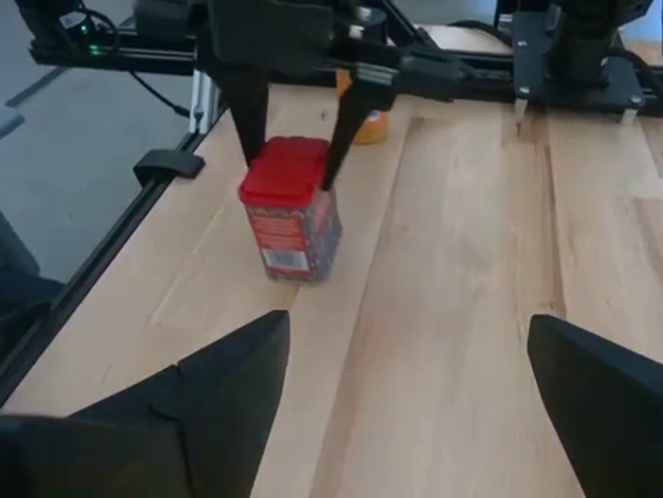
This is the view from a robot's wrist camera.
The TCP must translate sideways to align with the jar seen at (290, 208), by 2.4 inches left.
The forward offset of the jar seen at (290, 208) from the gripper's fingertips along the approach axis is 6.4 inches.
